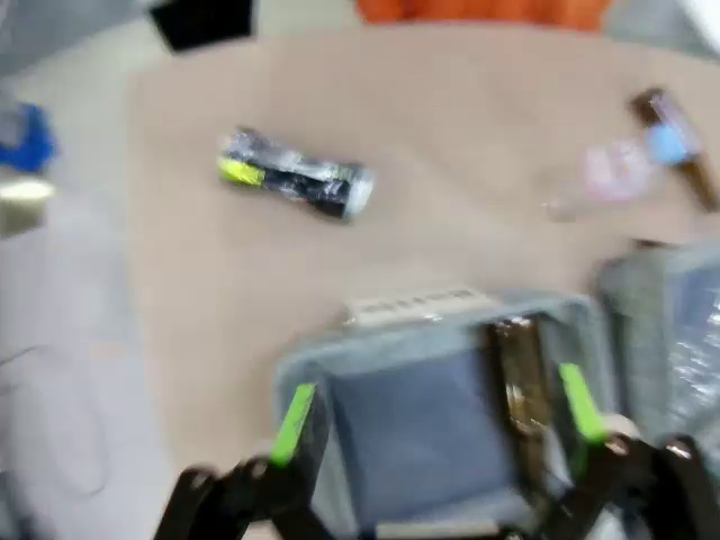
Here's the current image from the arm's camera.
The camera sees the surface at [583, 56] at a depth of 46.0 centimetres.
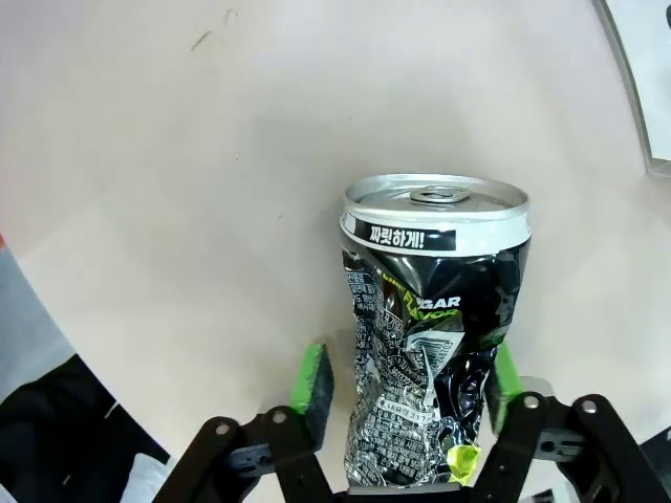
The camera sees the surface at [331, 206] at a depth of 13.9 centimetres.
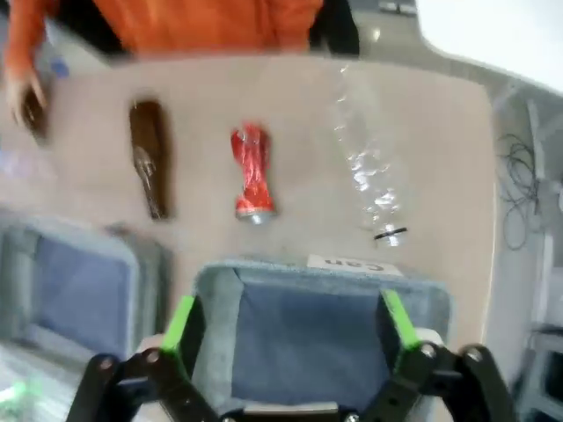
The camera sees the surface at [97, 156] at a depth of 45.0 centimetres.
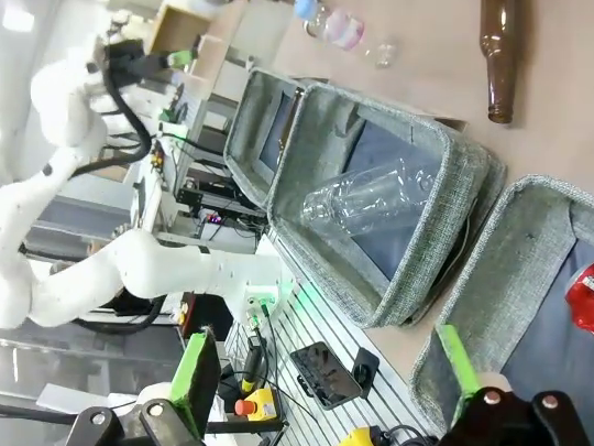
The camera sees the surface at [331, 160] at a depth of 61.5 centimetres.
